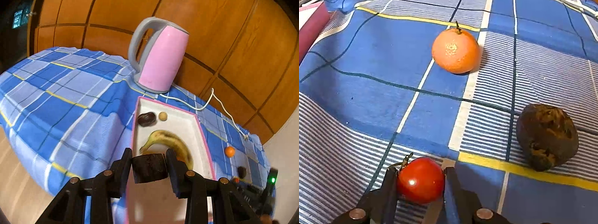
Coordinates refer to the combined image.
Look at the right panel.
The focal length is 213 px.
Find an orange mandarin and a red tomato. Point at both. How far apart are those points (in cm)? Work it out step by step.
Orange mandarin: at (455, 50), depth ≈ 16.1 cm
Red tomato: at (421, 184), depth ≈ 10.6 cm
Gap in the image plane ≈ 9.2 cm
Depth gap = 16.1 − 10.6 = 5.5 cm
Straight-line distance = √(gap in the image plane² + depth gap²) = √(9.2² + 5.5²) = 10.7 cm
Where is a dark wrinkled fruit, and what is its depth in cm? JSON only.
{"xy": [547, 136], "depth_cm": 11.2}
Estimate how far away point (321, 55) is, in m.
0.188
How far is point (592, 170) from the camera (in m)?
0.116
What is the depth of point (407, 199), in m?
0.112
